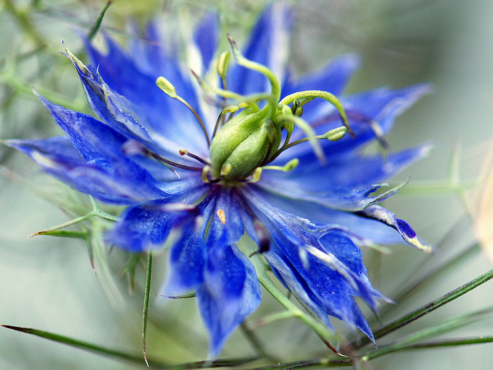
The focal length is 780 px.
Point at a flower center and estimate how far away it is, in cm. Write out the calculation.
Position in the image: (253, 126)
Edge pixels: (147, 151), (346, 120)
Size in pixels = sqrt((346 - 147)^2 + (151 - 120)^2) = 201 px
True size ≈ 1.8 cm
Depth = focal length * true size / size in pixels = 780 * 1.8 / 201 = 7.0 cm
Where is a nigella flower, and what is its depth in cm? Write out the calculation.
Position in the image: (237, 168)
Edge pixels: (44, 100), (420, 246)
Size in pixels = sqrt((420 - 44)^2 + (246 - 100)^2) = 403 px
True size ≈ 3.7 cm
Depth = focal length * true size / size in pixels = 780 * 3.7 / 403 = 7.2 cm
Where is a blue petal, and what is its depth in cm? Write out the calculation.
Position in the image: (341, 178)
Edge pixels: (260, 186), (427, 153)
Size in pixels = sqrt((427 - 260)^2 + (186 - 153)^2) = 170 px
True size ≈ 1.8 cm
Depth = focal length * true size / size in pixels = 780 * 1.8 / 170 = 8.3 cm
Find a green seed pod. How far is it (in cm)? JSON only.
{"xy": [242, 145], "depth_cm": 7.1}
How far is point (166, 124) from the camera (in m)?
0.08
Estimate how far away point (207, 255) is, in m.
0.07
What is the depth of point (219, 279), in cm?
6.3
